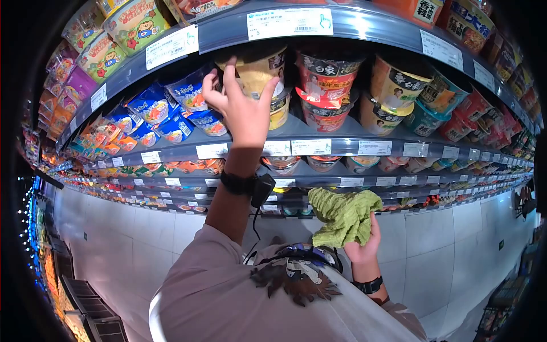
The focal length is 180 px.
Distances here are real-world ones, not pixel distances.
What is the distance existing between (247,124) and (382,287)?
0.494 metres

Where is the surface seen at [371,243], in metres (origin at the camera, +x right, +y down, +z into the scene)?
(0.203, 0.157, 0.335)

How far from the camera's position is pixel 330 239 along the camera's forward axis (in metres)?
0.334

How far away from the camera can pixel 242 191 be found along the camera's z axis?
1.066 ft

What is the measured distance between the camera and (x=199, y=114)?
0.340 m

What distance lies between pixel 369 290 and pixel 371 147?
359mm

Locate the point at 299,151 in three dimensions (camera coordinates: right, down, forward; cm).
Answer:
(4.3, -5.3, 41.9)

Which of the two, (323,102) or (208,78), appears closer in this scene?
(208,78)

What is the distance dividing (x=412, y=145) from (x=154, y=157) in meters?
0.777

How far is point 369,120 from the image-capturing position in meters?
0.363

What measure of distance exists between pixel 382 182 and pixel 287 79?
55.7 cm

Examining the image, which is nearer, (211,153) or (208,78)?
(208,78)

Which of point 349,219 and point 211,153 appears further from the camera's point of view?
point 211,153

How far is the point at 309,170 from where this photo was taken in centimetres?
66.4

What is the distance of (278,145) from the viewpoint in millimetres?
416

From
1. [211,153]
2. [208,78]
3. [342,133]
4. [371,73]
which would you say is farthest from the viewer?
[211,153]

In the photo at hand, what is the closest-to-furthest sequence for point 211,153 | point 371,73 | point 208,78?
1. point 208,78
2. point 371,73
3. point 211,153

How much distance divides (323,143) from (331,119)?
70 mm

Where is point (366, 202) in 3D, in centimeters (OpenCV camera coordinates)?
(18.5, 6.2, 34.5)

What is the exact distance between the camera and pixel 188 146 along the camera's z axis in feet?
1.519

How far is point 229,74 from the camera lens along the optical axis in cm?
21.6

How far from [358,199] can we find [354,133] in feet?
0.532

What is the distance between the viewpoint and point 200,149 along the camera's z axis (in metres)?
0.436
